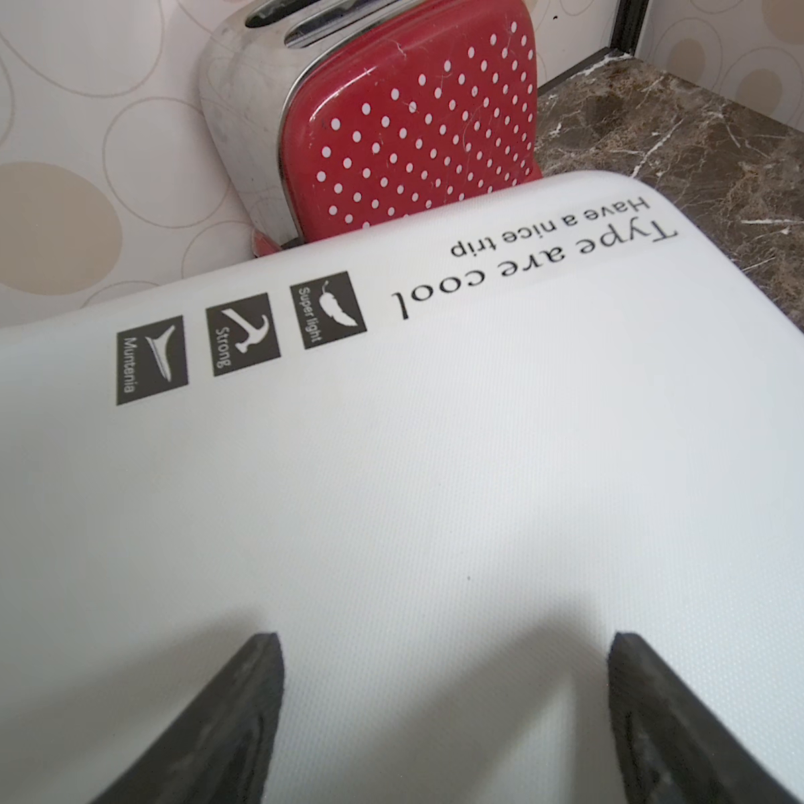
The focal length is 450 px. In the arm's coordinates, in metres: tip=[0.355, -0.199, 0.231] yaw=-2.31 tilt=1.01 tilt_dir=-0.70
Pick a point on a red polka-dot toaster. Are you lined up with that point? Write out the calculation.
Red polka-dot toaster: at (367, 104)
Spot straight below the gripper: (448, 657)
Offset right in the picture ≈ -0.055 m
Offset up in the picture ≈ 0.308 m
Picture right, in the arm's axes = (cos(yaw), sin(yaw)) = (cos(-2.31), sin(-2.31)) = (-0.674, -0.739)
Picture up, in the arm's axes = (-sin(yaw), cos(yaw)) = (0.739, -0.674)
Move = offset right * picture right + offset up * picture up = -0.055 * (-0.674, -0.739) + 0.308 * (0.739, -0.674) = (0.265, -0.167) m
Goal = tip + move = (0.355, -0.199) + (0.265, -0.167) = (0.620, -0.366) m
Distance to move = sqrt(0.265^2 + (-0.167)^2) = 0.313 m
Lined up (within 0.02 m)? 0.313 >= 0.02, so no
